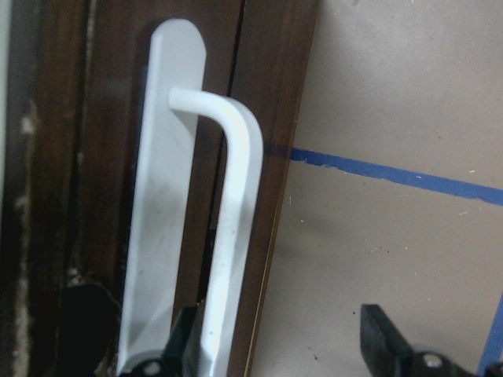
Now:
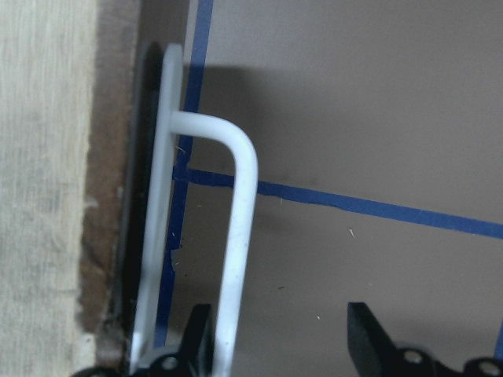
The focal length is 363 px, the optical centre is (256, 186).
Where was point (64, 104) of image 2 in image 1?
out of view
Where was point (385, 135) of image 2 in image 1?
out of view
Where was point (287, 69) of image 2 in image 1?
out of view
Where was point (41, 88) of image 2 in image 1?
out of view
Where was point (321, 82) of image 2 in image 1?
out of view
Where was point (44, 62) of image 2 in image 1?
out of view
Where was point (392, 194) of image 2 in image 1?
out of view
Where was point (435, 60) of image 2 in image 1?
out of view
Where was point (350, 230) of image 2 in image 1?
out of view
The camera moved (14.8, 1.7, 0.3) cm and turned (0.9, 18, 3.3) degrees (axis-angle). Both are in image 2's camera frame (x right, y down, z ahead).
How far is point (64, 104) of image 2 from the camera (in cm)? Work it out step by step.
Match in image 1: out of view, so can't triangulate
Depth ~ 15.0 cm
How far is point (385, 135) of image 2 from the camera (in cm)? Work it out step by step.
Match in image 1: out of view, so can't triangulate
Depth ~ 24.2 cm
